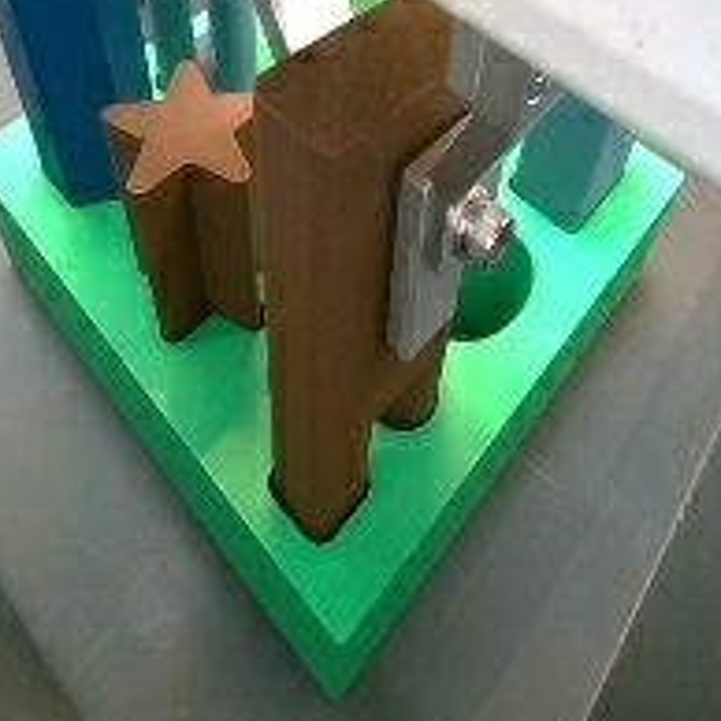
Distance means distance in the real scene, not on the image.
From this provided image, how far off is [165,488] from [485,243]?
16.7 cm

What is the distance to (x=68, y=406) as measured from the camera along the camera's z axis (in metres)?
0.251

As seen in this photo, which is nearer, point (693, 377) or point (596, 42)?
point (596, 42)

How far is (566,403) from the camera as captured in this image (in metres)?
0.272

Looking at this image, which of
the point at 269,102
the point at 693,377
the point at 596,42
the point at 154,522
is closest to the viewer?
the point at 596,42

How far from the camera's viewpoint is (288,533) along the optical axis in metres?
0.179

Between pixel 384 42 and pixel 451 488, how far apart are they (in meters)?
0.107

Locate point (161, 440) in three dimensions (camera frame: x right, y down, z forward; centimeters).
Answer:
(-7.4, 2.2, 21.3)

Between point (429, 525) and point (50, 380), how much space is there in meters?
0.181

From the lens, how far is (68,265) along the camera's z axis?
22.6 cm

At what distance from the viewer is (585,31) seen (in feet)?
0.221

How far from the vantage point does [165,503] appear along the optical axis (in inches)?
9.17

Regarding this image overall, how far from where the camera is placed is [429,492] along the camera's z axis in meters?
0.190

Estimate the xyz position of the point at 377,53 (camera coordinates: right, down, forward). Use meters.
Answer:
(0.004, -0.049, 0.128)

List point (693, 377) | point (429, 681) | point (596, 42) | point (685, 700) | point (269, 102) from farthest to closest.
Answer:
point (693, 377) > point (429, 681) > point (685, 700) > point (269, 102) > point (596, 42)

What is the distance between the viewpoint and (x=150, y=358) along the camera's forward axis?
0.679 feet

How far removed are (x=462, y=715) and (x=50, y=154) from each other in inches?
9.05

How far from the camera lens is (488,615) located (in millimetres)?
221

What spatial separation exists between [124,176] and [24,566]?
11.9 cm

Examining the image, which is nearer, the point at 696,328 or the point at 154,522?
the point at 154,522

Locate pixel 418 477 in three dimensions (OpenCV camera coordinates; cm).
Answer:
(1.9, 2.9, 19.2)

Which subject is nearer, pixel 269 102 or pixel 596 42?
pixel 596 42

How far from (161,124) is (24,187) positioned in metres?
0.100
